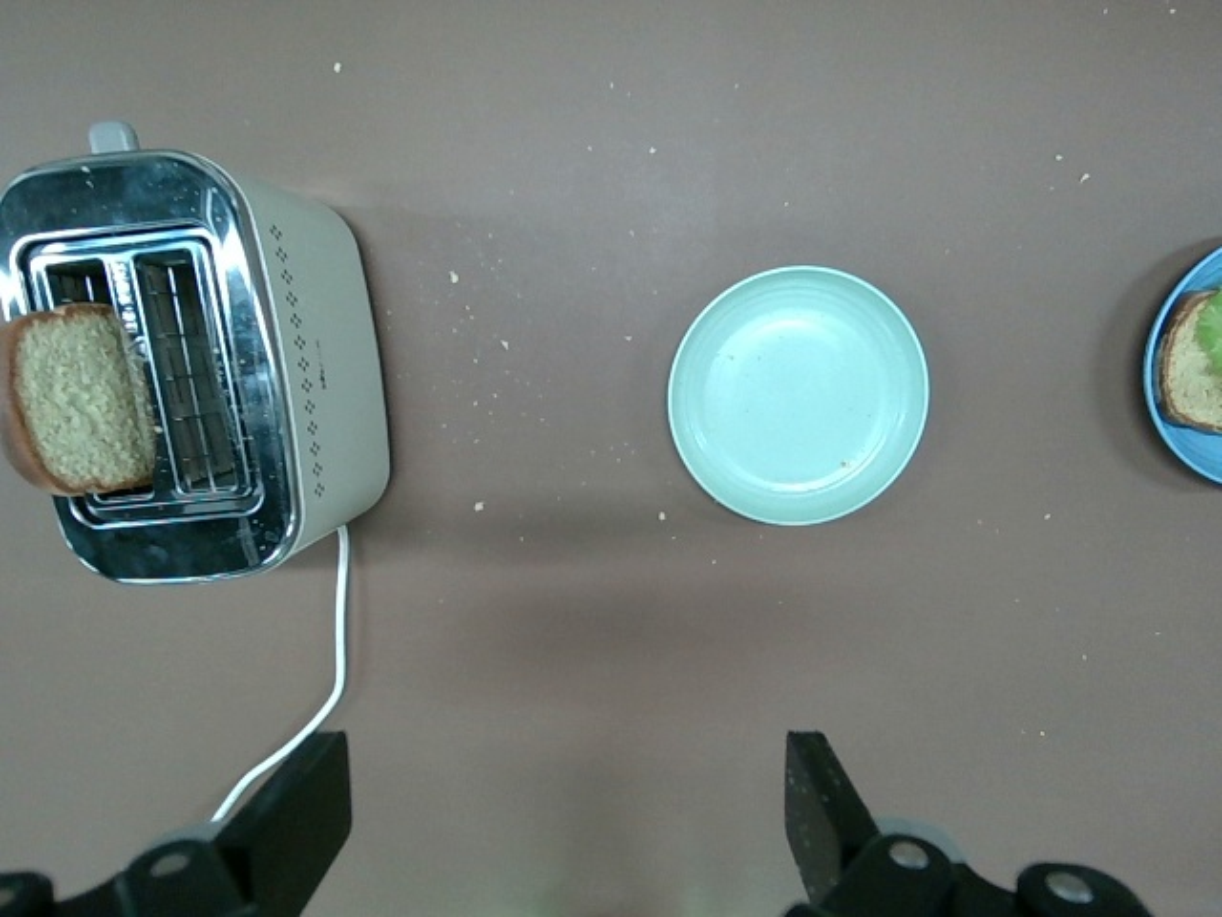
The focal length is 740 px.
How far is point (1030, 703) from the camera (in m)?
0.624
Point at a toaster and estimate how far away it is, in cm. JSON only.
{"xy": [316, 365], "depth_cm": 46.6}
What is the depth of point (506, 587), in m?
0.626
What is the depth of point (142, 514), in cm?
43.7
